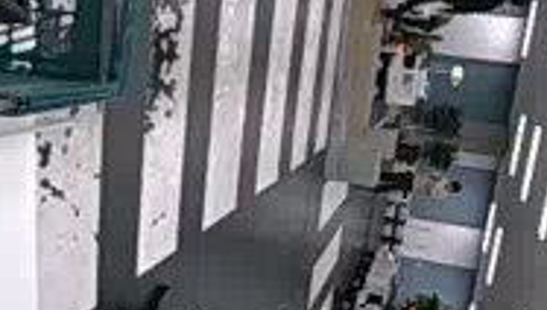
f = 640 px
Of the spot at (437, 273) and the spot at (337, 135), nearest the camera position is the spot at (337, 135).
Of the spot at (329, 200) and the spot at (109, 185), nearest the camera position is the spot at (109, 185).
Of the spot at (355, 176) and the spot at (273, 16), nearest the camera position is the spot at (273, 16).
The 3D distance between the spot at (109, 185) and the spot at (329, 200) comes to 5.31 metres.
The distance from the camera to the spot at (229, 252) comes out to 3.90 metres.
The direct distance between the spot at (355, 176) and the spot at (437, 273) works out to 8.45 metres.
